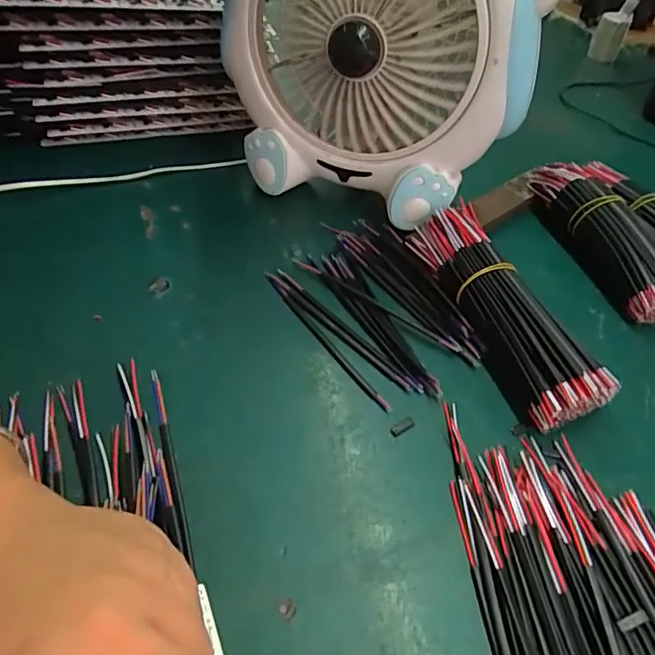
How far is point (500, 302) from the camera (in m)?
0.337
